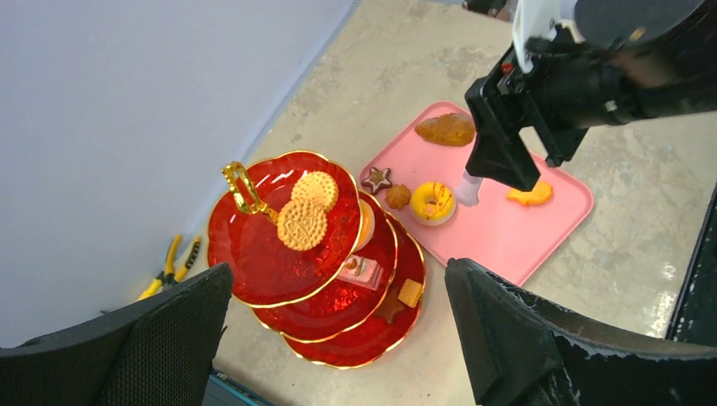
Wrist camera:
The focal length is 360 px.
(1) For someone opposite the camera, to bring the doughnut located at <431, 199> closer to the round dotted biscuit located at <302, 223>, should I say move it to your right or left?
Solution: Right.
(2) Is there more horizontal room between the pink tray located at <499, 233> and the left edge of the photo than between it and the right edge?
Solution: Yes.
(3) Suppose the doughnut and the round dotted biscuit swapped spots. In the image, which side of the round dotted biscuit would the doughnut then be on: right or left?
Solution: Left.
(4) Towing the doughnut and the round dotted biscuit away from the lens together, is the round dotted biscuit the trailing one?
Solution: Yes.
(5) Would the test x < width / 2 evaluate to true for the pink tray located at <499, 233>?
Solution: No.
